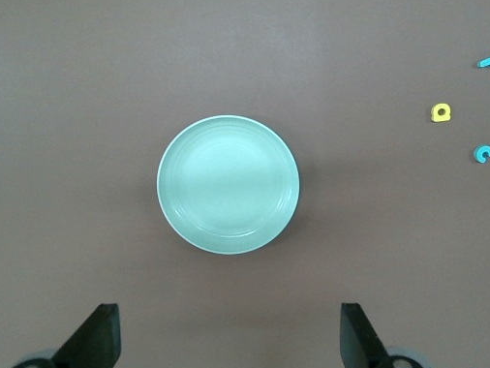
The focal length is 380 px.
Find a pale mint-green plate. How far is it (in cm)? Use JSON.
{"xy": [227, 175], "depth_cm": 53.8}
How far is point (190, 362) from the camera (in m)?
0.599
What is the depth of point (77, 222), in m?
0.555
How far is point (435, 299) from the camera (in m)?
0.579
